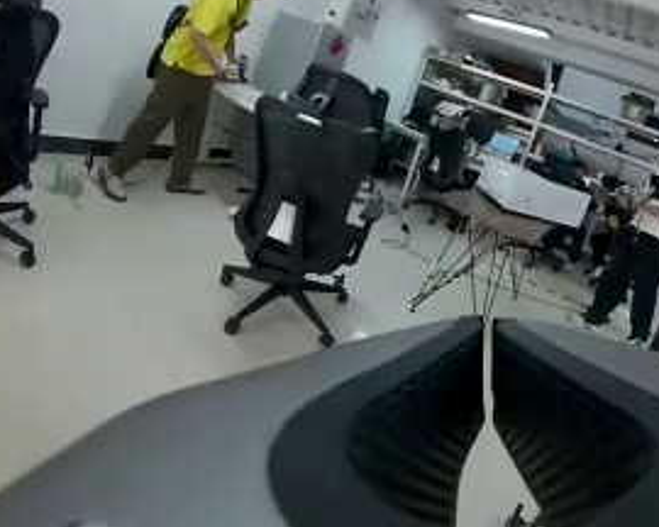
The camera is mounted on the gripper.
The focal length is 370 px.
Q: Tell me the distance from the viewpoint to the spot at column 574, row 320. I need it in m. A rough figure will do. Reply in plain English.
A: About 2.4 m.
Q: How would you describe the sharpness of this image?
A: Somewhat soft and blurry.
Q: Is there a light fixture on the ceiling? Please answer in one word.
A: Yes
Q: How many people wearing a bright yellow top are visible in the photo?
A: There is one person wearing a bright yellow top.
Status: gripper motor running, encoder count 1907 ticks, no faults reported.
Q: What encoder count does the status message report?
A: The reported encoder count is 1907 ticks.
